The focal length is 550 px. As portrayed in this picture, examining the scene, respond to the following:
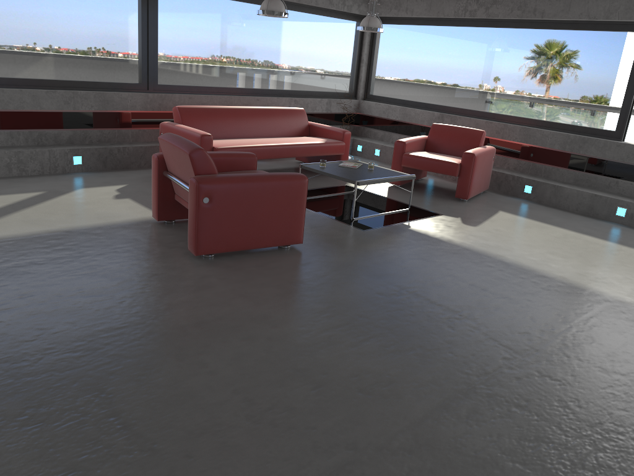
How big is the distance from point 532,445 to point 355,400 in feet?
2.82

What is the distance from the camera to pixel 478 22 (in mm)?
8592

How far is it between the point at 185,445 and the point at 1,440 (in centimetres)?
76

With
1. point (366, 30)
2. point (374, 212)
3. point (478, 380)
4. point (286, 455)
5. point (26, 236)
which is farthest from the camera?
point (366, 30)

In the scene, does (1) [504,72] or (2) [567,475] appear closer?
(2) [567,475]

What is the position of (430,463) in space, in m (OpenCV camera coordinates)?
(0.50, 0.99, 2.42)

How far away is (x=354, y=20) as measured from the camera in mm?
9898

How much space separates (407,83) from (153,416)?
8.44m

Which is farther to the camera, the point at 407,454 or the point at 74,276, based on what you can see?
the point at 74,276

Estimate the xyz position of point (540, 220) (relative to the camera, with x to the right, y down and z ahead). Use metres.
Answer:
(2.75, -0.21, 6.77)

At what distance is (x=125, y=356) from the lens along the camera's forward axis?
300 centimetres

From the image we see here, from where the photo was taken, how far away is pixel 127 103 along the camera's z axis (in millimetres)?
7434

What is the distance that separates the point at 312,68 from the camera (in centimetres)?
964

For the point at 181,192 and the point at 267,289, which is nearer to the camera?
the point at 267,289

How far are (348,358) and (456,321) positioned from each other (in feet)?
3.29

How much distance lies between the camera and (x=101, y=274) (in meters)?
4.01

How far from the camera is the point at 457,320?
3838 mm

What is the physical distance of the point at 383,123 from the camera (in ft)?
33.1

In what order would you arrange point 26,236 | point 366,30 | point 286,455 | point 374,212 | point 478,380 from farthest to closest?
1. point 366,30
2. point 374,212
3. point 26,236
4. point 478,380
5. point 286,455

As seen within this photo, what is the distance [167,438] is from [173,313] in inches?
47.8

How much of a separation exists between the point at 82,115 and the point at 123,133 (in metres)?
0.60

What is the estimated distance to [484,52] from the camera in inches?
340

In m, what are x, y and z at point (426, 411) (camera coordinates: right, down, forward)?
(0.56, 0.88, 2.78)
